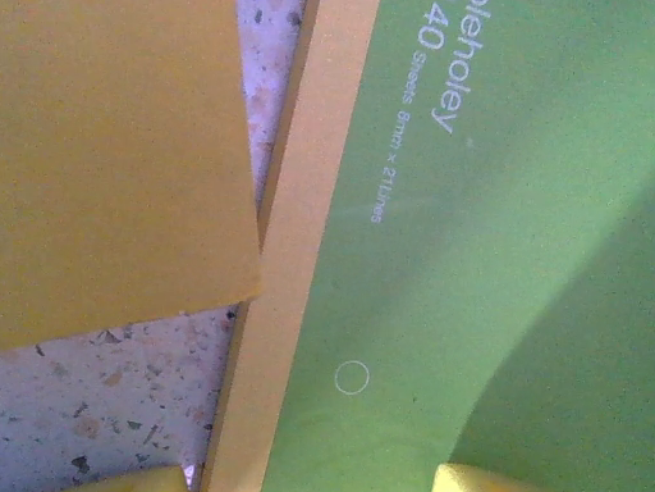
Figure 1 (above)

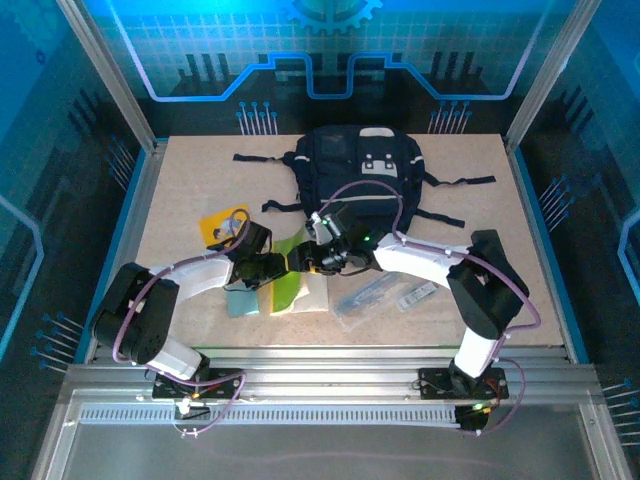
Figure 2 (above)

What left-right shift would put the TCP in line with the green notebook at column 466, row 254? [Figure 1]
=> right: 2.9 centimetres
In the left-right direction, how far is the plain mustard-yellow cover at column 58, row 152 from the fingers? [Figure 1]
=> left: 2.9 centimetres
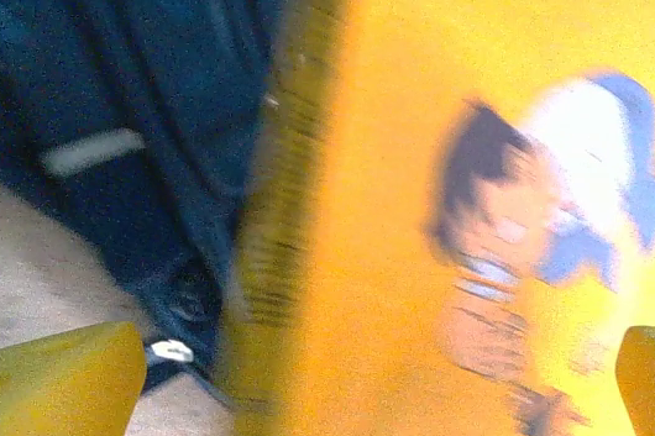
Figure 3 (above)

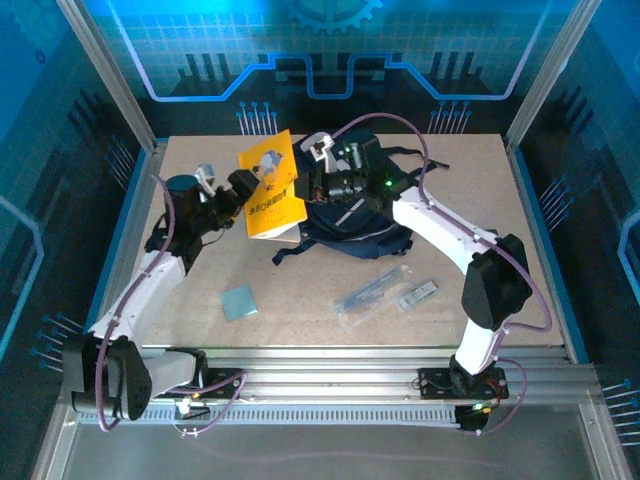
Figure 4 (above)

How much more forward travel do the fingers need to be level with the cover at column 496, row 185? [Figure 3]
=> ~2.6 centimetres
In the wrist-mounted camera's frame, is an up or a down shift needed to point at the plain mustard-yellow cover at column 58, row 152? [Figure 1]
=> up
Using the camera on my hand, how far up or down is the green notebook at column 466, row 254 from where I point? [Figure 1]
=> up: 4.0 centimetres
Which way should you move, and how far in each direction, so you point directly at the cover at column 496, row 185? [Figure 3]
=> right: 2.5 centimetres and up: 2.2 centimetres
